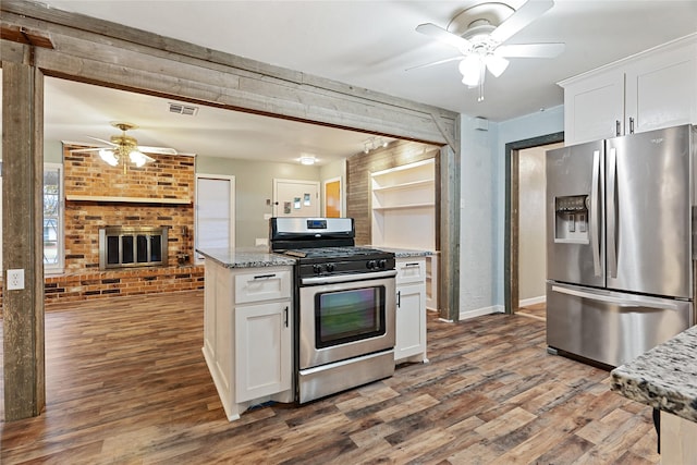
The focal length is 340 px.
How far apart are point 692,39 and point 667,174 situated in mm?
1005

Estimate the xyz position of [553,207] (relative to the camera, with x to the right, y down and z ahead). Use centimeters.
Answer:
(177, -22, 296)

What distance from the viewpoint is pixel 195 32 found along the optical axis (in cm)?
238

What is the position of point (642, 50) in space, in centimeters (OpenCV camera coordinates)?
(225, -139, 262)

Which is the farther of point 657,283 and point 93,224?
point 93,224

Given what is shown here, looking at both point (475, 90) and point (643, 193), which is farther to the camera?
point (475, 90)

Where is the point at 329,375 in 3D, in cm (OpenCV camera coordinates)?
(-13, 96, 232)

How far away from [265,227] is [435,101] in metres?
4.45

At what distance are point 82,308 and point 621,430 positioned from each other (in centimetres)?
578

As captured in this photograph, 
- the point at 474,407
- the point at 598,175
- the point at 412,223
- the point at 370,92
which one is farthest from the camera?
the point at 412,223

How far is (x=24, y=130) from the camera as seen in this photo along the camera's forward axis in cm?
199

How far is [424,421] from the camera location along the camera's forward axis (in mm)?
2016

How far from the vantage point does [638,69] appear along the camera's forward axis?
8.87 ft

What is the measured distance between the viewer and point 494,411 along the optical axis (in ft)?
6.98

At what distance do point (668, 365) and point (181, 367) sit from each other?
3.02 m

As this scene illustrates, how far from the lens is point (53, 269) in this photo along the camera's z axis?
17.8ft

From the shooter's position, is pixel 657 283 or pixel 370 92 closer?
pixel 657 283

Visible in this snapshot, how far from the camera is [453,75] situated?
3053mm

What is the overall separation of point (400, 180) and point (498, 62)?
3156mm

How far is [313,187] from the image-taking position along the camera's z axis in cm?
750

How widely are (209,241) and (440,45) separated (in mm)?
5428

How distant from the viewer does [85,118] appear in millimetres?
4172

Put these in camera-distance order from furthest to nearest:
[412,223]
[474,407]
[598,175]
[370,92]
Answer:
[412,223] → [370,92] → [598,175] → [474,407]
